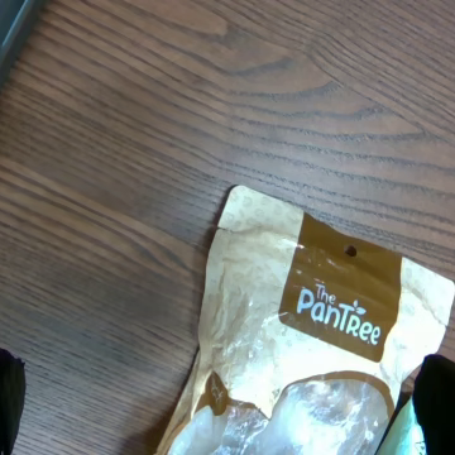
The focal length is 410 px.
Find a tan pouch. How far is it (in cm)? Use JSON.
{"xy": [326, 330], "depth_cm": 21.5}
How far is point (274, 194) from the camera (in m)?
0.238
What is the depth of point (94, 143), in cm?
22.7
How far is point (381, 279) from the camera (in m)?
0.232
